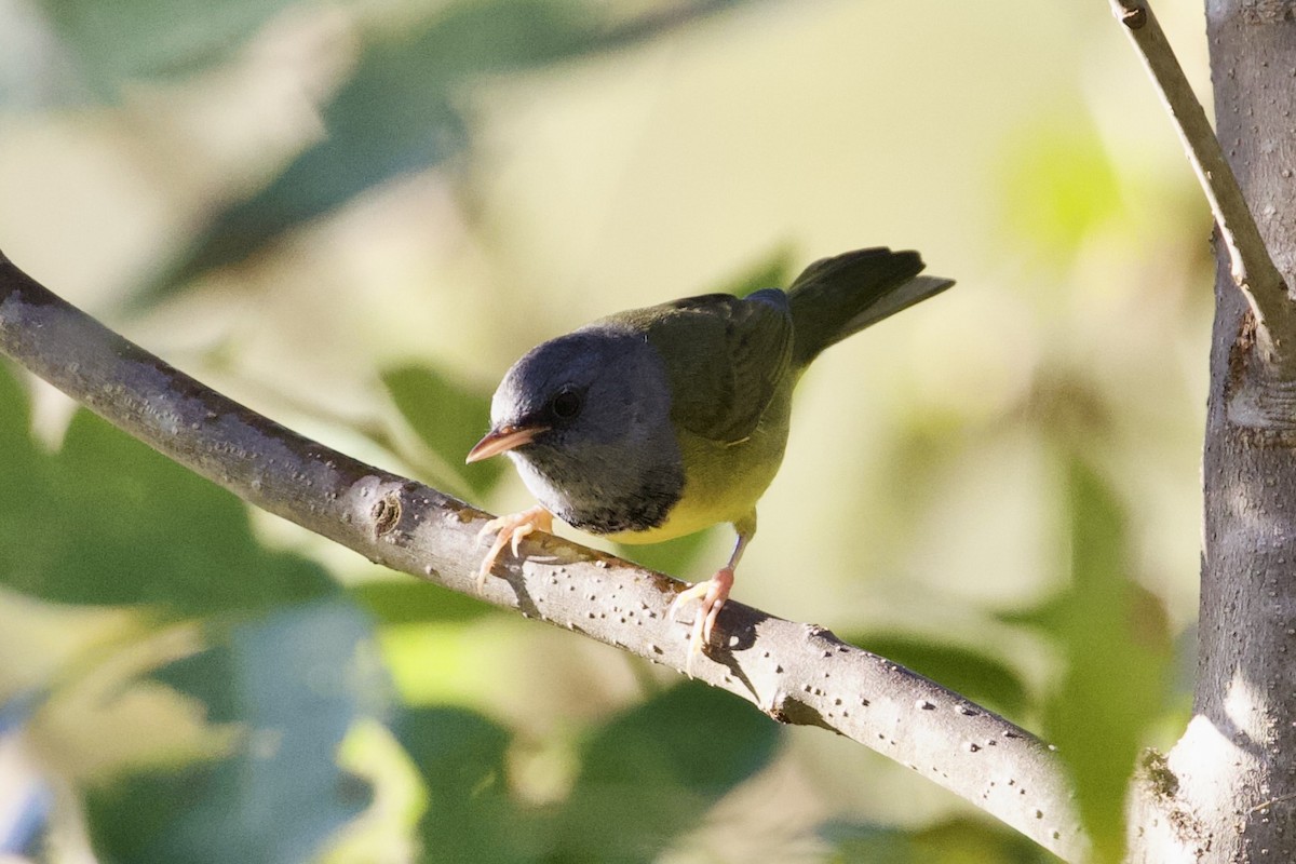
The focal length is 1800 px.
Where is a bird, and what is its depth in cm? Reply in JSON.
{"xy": [679, 409], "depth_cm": 35.6}
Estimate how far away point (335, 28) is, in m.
0.366
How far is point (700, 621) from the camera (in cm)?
26.9
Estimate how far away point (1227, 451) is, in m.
0.228
